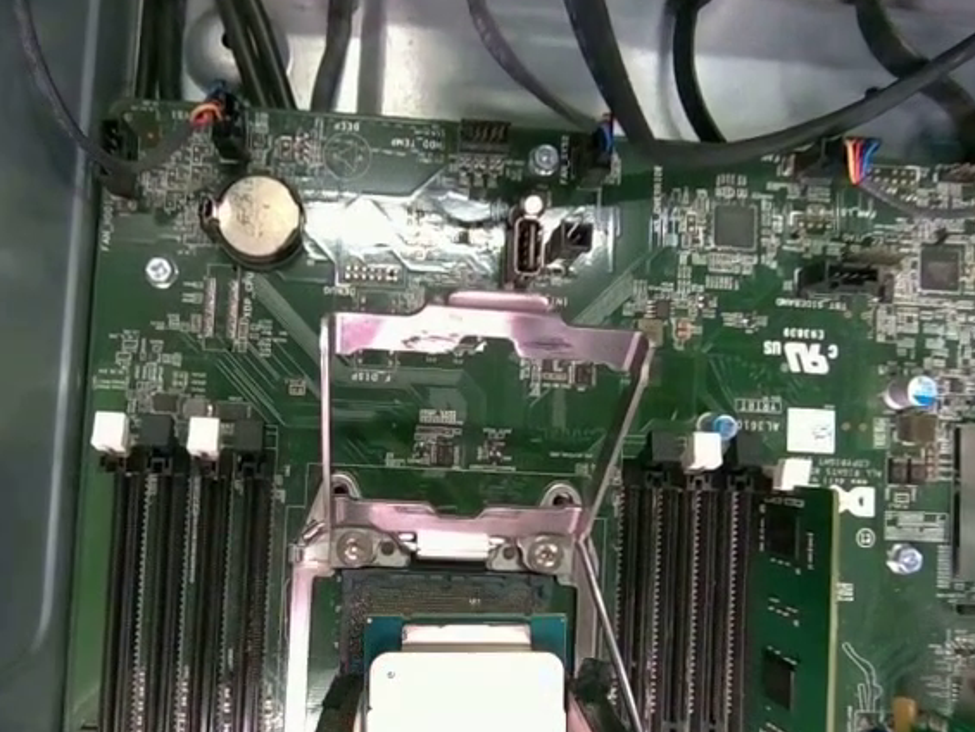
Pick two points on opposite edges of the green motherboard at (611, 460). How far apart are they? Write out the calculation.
Physical span ≈ 22.6 cm
Endpoints: (85, 460), (962, 460)
Apparent span = 962 − 85 = 877 px
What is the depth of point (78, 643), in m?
0.162
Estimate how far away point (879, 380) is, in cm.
18.1
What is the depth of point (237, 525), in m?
0.166
